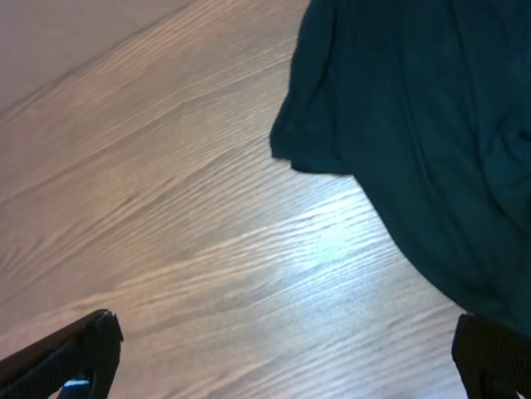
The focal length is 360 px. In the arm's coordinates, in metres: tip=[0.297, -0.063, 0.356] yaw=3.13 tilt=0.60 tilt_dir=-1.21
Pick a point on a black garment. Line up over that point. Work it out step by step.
Black garment: at (465, 100)
Where the gripper would land: (358, 262)
Error right in the picture ≈ 0.129 m
Error up in the picture ≈ 0.192 m
Picture right, in the arm's axes = (cos(yaw), sin(yaw)) = (cos(3.13), sin(3.13)) = (-1.000, 0.012)
Picture up, in the arm's axes = (-sin(yaw), cos(yaw)) = (-0.012, -1.000)
Move = error right × picture right + error up × picture up = 0.129 × (-1.000, 0.012) + 0.192 × (-0.012, -1.000) = (-0.131, -0.190) m
New position = tip + move = (0.297, -0.063) + (-0.131, -0.190) = (0.166, -0.253) m
Distance to move = √((-0.131)² + (-0.190)²) = 0.231 m
Lined up already (within 0.02 m)? 0.231 ≥ 0.02, so no
